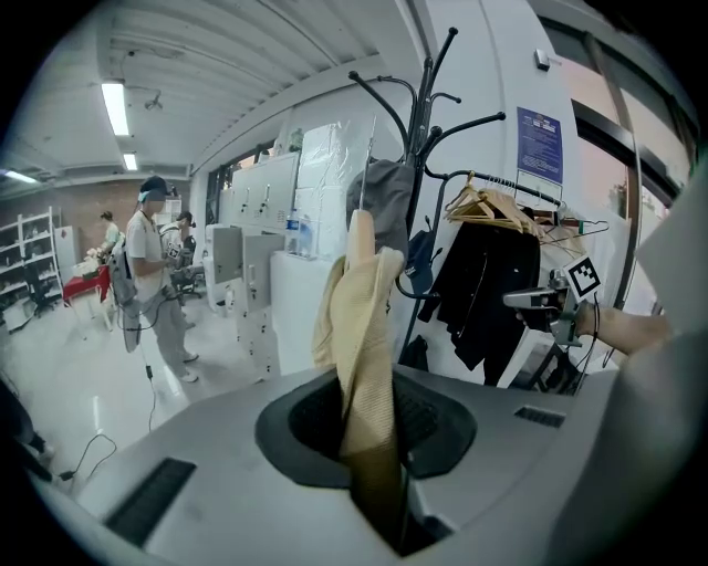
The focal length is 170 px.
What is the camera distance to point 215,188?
279.6cm

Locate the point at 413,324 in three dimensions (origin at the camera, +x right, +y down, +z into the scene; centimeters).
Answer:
(29.7, 22.3, 84.3)

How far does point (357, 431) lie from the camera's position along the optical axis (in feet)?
0.254

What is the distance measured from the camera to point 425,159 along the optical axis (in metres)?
0.328

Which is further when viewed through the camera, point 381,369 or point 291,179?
point 291,179

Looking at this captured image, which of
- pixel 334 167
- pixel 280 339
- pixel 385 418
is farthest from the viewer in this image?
pixel 280 339

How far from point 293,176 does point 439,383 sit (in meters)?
1.032

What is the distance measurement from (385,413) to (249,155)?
134.27 inches

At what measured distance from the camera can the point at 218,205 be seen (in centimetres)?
275.2

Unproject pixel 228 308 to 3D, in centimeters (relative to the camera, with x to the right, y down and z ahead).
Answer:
(-181.6, 37.9, 201.3)

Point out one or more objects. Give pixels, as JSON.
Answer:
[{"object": "rack", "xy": [418, 122]}]

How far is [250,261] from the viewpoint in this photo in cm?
74.7

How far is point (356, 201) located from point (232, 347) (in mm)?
2154

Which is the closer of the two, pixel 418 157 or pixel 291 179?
pixel 418 157

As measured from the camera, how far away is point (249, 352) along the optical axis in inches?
58.19

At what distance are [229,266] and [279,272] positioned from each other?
2.139ft

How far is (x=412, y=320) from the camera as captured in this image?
2.755ft

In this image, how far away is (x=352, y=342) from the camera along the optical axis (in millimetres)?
93
